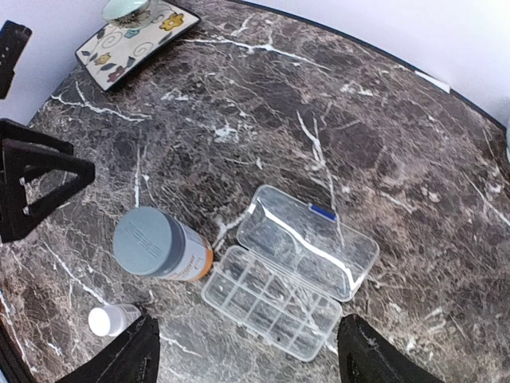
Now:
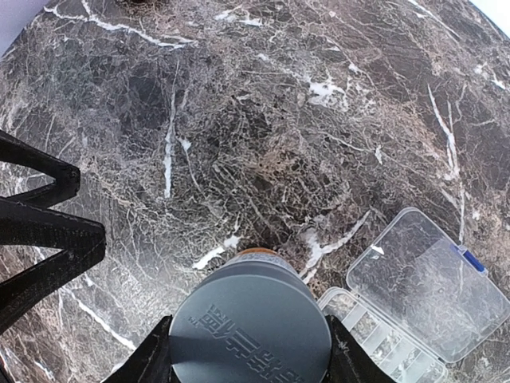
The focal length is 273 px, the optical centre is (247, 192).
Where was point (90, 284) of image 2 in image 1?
[91, 271]
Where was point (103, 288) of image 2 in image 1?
[99, 272]
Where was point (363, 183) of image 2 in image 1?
[249, 182]
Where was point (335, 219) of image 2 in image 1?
[233, 206]
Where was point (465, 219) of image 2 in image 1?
[335, 193]
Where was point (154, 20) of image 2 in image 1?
[125, 104]
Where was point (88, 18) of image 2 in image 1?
[84, 104]
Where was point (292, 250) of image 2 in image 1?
[208, 229]
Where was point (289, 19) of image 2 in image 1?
[204, 92]
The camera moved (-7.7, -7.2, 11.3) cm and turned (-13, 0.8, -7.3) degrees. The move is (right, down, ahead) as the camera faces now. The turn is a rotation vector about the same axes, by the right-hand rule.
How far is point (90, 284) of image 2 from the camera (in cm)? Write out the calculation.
In image 1: (91, 271)
Lens distortion: too large to triangulate
Depth ~ 19.3 cm
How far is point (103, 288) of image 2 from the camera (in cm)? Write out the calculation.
In image 1: (99, 272)
Lens distortion: too large to triangulate
Depth ~ 19.1 cm
